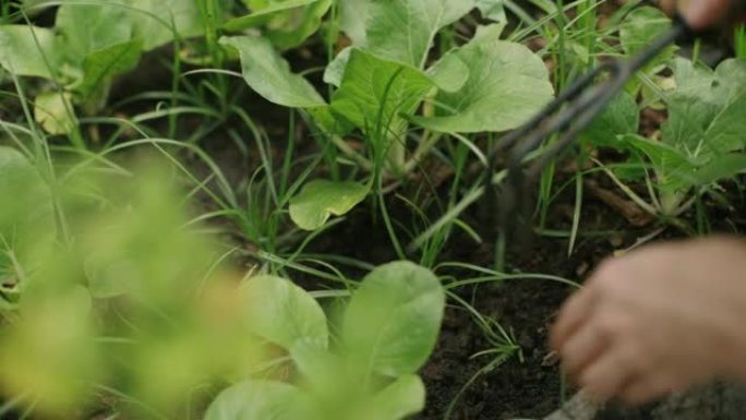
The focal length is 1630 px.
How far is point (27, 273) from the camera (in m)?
1.109
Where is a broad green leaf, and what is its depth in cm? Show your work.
Position in the image: (493, 90)
Edge pixels: (424, 126), (542, 62)
Span in the image = √((542 − 424)² + (126 − 62)²) = 134 px
Actual span ≈ 9.2 cm
Depth = focal length × actual span ÷ span in the image = 1630 × 9.2 ÷ 134 = 111.9 cm
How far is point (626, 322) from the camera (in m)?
0.836
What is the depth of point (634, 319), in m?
0.834
